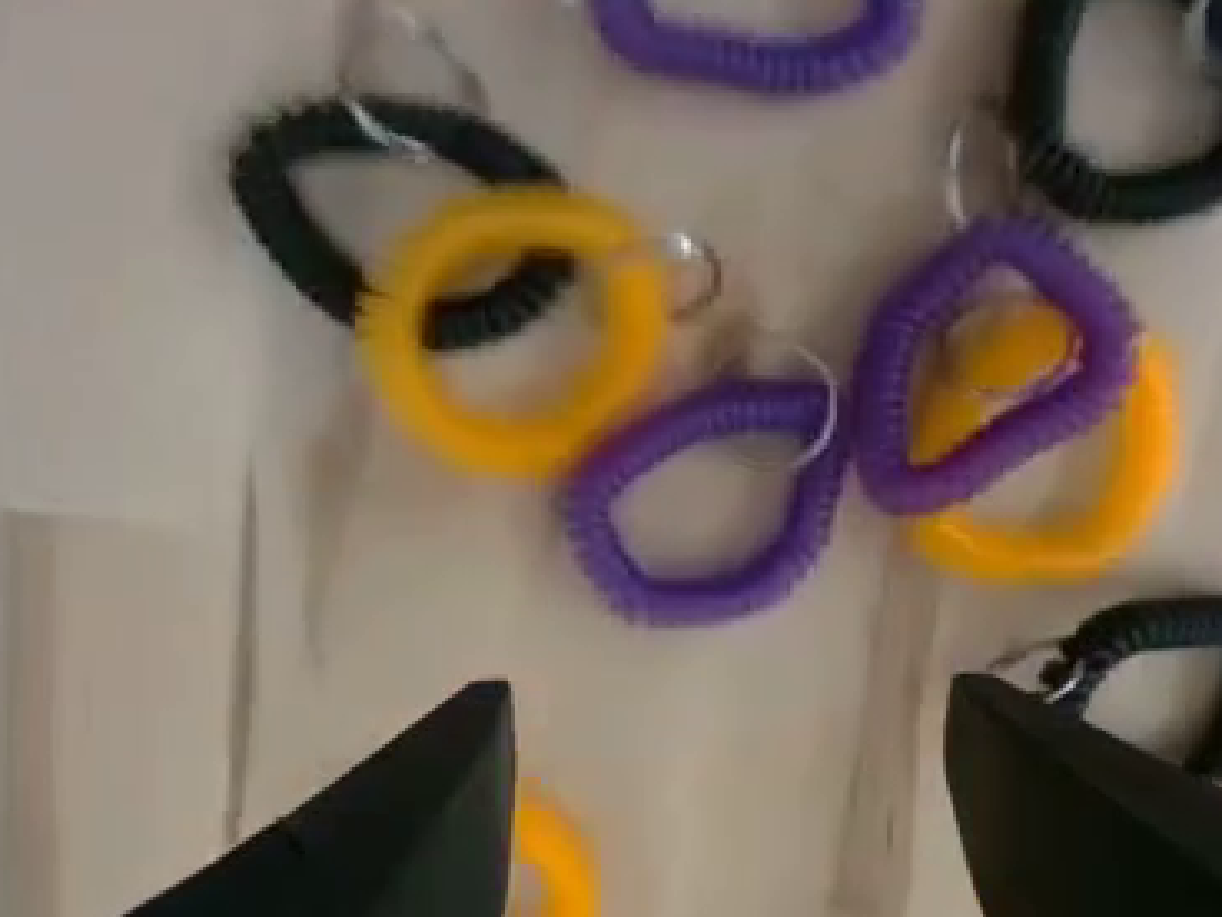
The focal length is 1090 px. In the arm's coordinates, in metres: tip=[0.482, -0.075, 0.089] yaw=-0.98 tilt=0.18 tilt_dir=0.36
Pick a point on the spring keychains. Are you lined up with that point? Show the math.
Spring keychains: pixel (705, 490)
Going straight down, the gripper lands at: (684, 564)
Error right in the picture ~ 0.004 m
Error up in the picture ~ 0.014 m
Picture right, in the arm's axes = (cos(yaw), sin(yaw)) = (cos(-0.98), sin(-0.98)) = (0.557, -0.830)
Picture up, in the arm's axes = (-sin(yaw), cos(yaw)) = (0.830, 0.557)
Move = error right * picture right + error up * picture up = 0.004 * (0.557, -0.830) + 0.014 * (0.830, 0.557) = (0.014, 0.004) m
Target = tip + move = (0.482, -0.075) + (0.014, 0.004) = (0.496, -0.071) m
Length of the move = sqrt(0.014**2 + 0.004**2) = 0.015 m
Lined up (within 0.02 m)? 0.015 < 0.02, so yes
